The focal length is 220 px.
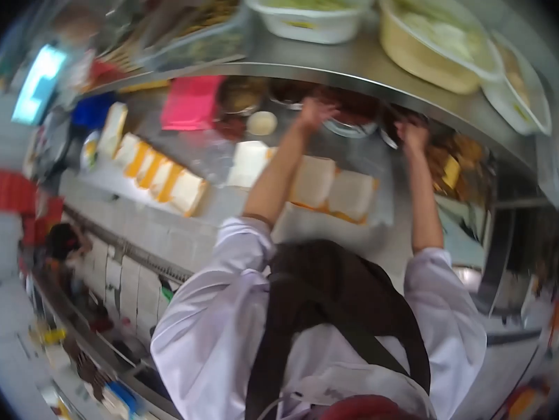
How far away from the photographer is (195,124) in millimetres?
695

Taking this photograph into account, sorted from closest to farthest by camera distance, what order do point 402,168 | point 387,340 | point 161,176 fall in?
point 387,340 < point 402,168 < point 161,176

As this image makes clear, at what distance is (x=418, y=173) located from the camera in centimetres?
41.0

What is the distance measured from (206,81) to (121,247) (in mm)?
1988

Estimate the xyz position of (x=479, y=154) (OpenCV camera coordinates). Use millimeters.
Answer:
(802, -238, 562)

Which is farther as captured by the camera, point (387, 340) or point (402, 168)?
point (402, 168)

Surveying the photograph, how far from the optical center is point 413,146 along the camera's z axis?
16.36 inches

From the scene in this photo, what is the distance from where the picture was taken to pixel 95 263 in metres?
1.903

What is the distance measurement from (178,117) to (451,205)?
3.496 ft

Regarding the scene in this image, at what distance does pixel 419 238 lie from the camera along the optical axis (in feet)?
1.334

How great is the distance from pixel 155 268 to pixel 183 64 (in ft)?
6.237

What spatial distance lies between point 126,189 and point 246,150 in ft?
1.941

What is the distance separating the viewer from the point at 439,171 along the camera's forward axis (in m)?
0.590

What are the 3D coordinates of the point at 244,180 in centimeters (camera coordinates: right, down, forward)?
(-11.5, -9.8, 70.3)

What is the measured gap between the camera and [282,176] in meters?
0.453

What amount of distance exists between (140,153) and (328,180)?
760mm

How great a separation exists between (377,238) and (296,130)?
21.81 inches

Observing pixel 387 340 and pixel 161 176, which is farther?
pixel 161 176

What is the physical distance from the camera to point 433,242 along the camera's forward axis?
39.0 cm

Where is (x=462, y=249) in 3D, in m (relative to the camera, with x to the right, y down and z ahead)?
(0.682, 0.138, 0.574)

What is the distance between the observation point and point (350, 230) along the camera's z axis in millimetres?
1285

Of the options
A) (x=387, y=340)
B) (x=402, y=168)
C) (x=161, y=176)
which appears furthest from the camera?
(x=161, y=176)
